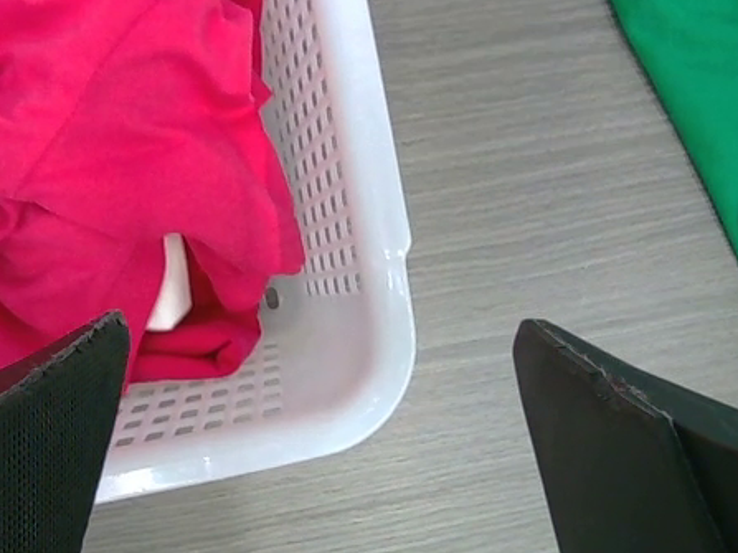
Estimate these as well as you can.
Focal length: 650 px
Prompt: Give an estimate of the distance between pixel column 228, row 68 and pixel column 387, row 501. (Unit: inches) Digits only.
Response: 8.5

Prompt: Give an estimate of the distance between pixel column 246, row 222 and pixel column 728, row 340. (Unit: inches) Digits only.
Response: 10.1

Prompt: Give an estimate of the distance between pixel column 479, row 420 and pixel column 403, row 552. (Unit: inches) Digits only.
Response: 2.9

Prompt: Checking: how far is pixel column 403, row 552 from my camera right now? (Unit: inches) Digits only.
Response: 12.7

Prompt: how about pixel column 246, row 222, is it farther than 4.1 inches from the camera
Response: yes

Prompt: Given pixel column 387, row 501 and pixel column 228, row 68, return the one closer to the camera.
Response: pixel column 228, row 68

